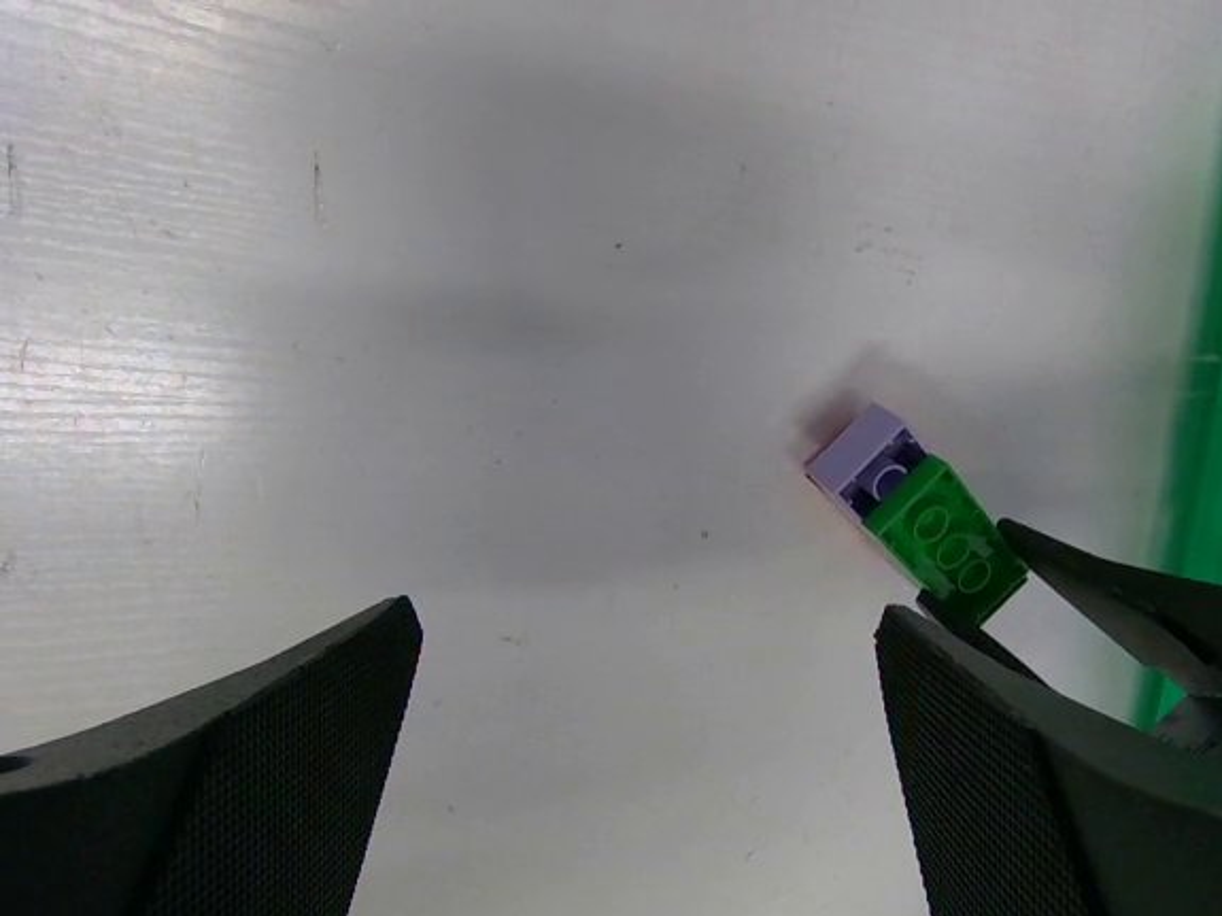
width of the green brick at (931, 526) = 3.0 cm
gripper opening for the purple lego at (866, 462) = 3.2 cm
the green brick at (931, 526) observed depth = 26.3 cm
